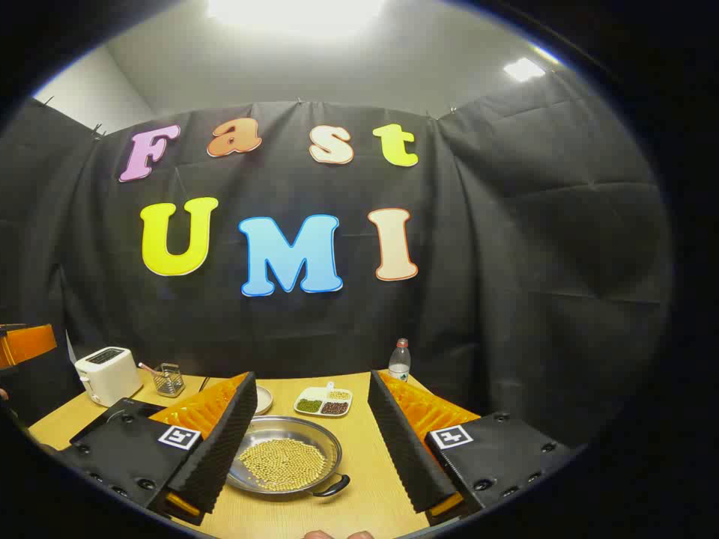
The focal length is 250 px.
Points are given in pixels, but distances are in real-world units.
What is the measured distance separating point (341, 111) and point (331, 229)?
25.73 inches

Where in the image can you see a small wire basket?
(168, 379)

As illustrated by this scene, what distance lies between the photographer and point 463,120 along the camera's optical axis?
844mm

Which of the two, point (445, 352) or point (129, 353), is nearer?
point (129, 353)

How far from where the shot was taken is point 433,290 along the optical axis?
0.947 m

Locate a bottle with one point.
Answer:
(401, 361)

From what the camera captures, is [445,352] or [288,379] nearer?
[288,379]

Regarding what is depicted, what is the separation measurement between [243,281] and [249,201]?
0.331 m

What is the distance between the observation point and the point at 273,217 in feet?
2.582

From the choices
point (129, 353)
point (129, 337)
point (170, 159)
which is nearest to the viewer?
point (129, 353)

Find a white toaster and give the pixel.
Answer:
(108, 374)

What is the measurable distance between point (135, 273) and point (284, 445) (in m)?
0.848

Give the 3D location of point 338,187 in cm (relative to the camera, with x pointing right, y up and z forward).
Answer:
(-7.1, 35.1, 86.0)

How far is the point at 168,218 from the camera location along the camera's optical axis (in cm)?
65.7

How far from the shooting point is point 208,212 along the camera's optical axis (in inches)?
27.96

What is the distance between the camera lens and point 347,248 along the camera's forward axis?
864mm

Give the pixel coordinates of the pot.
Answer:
[285, 463]

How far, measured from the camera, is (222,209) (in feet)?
2.395

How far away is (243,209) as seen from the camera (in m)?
0.753

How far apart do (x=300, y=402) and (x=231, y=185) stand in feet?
2.839

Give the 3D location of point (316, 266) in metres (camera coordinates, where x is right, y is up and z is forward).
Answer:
(-0.149, 0.013, 0.829)

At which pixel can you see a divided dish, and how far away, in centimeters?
(323, 402), 59.5 centimeters

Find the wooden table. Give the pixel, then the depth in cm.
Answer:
(357, 419), 52.8 cm
